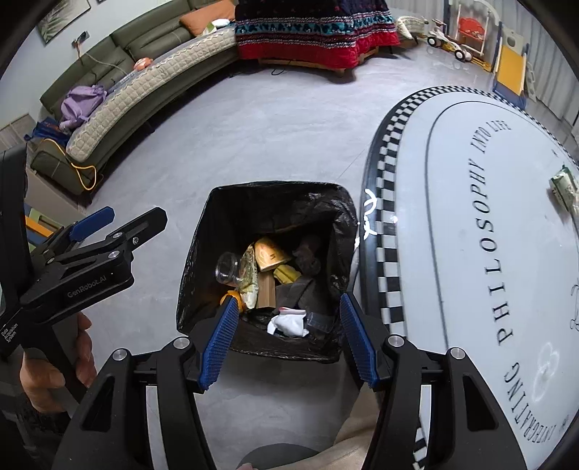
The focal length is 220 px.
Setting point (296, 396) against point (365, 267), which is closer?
point (365, 267)

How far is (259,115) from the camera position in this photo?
0.976 metres

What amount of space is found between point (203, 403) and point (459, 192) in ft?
2.442

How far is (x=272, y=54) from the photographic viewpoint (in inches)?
42.87

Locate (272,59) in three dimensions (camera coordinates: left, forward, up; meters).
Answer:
(0.123, 1.162, 1.293)

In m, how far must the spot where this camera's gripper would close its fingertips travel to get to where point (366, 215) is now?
0.106

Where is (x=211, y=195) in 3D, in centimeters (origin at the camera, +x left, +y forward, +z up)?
(18.4, 49.4, 11.5)

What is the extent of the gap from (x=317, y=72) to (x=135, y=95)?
1140 mm

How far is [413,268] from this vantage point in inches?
6.27

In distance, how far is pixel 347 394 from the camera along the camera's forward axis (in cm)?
45.6

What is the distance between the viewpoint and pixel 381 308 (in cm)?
15.2

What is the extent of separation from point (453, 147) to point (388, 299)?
8.47 inches

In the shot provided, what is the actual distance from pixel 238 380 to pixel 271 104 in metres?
1.214

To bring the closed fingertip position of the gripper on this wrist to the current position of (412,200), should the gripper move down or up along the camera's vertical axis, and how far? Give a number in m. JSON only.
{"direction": "up", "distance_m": 0.077}

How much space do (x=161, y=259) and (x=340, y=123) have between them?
0.913 m

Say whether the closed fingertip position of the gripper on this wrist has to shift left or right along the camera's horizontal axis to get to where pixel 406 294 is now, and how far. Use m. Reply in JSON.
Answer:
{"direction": "right", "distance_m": 0.090}

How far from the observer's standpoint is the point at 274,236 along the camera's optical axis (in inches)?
23.60

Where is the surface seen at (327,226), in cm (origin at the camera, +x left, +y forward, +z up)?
(-7.0, 40.9, 3.1)

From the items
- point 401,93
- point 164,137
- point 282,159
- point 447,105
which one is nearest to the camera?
point 447,105

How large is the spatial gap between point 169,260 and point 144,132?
3.807 ft

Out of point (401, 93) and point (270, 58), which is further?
point (270, 58)

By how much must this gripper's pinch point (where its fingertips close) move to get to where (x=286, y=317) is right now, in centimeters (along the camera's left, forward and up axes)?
(1.0, 38.9, -14.3)

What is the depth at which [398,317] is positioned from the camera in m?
0.146

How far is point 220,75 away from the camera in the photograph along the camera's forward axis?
1.365 meters

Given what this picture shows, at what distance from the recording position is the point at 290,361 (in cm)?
51.5

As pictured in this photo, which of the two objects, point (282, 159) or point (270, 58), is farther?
point (270, 58)

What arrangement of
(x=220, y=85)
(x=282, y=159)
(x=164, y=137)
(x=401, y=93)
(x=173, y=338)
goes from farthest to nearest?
1. (x=220, y=85)
2. (x=164, y=137)
3. (x=401, y=93)
4. (x=282, y=159)
5. (x=173, y=338)
